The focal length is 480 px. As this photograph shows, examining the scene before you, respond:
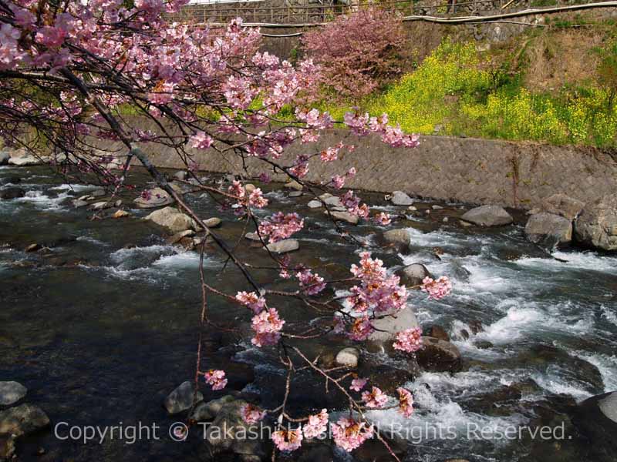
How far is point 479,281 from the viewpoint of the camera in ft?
29.9

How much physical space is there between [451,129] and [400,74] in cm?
688

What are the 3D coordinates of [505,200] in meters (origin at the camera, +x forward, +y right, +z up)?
(13.88, 5.65, 0.87)

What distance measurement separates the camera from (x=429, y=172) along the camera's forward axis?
15.3m

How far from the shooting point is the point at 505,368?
6184 mm

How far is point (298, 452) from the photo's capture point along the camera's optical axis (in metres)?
4.63

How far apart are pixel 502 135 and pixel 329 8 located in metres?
17.2

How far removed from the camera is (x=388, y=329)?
6.43 metres

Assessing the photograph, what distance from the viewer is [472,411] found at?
5359 mm

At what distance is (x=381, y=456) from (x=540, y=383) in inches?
98.9

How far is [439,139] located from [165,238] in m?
9.25

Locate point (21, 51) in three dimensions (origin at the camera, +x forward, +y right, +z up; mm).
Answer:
(2012, -1192, 749)

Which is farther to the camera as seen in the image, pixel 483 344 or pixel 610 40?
pixel 610 40

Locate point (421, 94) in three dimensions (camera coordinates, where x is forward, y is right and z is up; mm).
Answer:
(19719, 4608, 5582)

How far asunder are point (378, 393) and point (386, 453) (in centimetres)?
206

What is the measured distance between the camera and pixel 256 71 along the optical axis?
18.1ft

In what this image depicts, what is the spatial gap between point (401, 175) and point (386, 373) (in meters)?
10.6

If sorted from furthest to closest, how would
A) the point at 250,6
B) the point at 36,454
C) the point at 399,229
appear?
the point at 250,6 > the point at 399,229 > the point at 36,454

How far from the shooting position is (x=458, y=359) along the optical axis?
241 inches

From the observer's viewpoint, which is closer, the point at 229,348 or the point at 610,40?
the point at 229,348

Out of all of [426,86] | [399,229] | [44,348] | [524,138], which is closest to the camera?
[44,348]

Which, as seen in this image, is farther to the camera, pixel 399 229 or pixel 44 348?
pixel 399 229

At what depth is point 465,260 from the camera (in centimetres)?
1016
